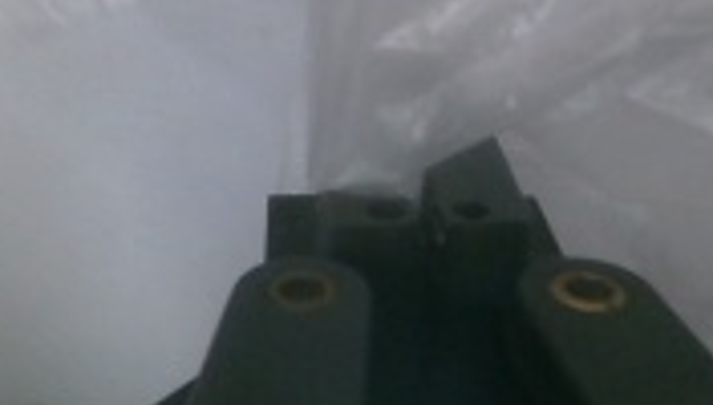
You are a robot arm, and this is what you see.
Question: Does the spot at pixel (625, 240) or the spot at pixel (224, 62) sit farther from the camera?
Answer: The spot at pixel (224, 62).

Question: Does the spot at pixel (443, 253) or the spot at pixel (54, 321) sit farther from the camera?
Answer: The spot at pixel (54, 321).

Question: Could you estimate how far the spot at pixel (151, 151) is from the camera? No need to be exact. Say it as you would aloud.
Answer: One hundred forty millimetres.

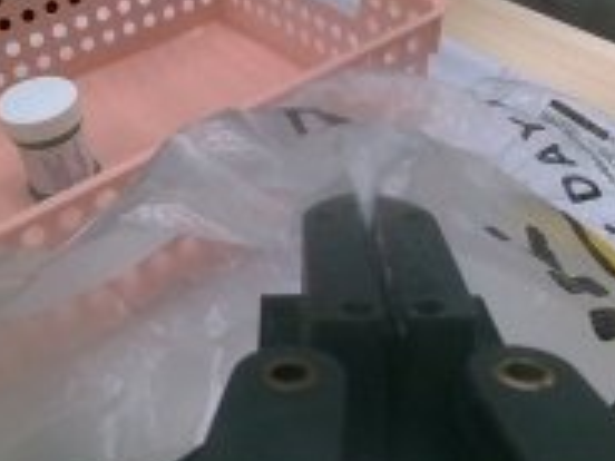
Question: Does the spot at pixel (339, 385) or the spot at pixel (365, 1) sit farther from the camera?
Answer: The spot at pixel (365, 1).

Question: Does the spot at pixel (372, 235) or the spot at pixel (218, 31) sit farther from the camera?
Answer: The spot at pixel (218, 31).

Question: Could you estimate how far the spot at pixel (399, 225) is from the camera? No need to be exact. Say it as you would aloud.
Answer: One hundred two millimetres.

